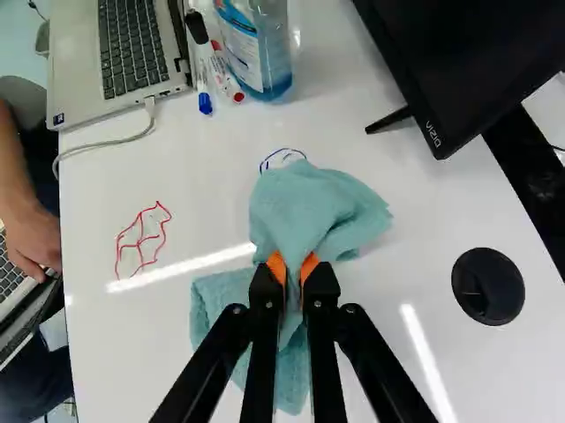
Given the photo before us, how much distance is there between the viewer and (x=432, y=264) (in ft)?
0.84

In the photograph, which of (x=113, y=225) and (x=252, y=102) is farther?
(x=252, y=102)

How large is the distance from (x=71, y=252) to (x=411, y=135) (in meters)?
0.49

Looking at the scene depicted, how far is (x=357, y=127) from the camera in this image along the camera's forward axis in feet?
1.00

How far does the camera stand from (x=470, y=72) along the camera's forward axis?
0.18 m

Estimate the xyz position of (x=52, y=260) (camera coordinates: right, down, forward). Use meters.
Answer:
(-0.422, 0.072, 0.361)

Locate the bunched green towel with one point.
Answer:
(300,209)

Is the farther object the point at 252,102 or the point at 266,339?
the point at 252,102

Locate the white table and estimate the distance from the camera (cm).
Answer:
(204, 189), 28.8 cm

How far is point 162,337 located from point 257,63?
34.7 cm

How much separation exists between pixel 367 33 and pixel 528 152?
12.25 inches

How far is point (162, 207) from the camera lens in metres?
0.28

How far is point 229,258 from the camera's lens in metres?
0.26

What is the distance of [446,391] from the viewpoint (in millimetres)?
223

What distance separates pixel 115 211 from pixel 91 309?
0.13 m

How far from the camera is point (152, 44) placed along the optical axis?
0.34 meters

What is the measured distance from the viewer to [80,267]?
0.27m

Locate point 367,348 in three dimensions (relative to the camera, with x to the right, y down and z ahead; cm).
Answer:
(3.7, 6.2, 10.1)

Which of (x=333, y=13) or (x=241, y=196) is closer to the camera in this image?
(x=241, y=196)
